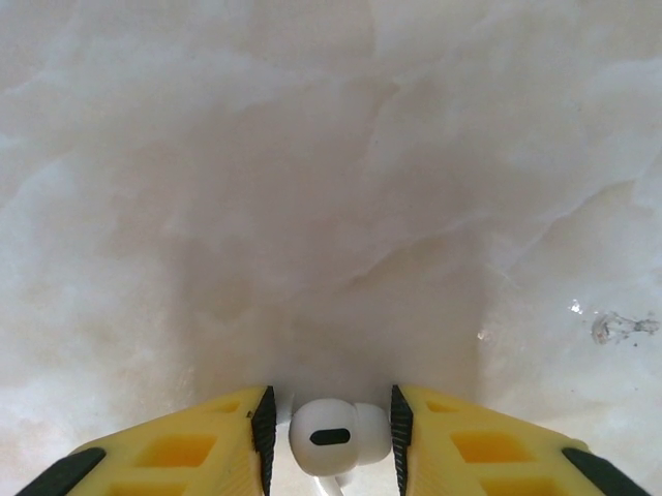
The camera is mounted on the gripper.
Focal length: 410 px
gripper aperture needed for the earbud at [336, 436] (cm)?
It measures about 1.6 centimetres.

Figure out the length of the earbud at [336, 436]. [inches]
Somewhere around 0.9 inches.

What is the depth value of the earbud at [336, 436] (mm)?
Roughly 85 millimetres from the viewpoint.

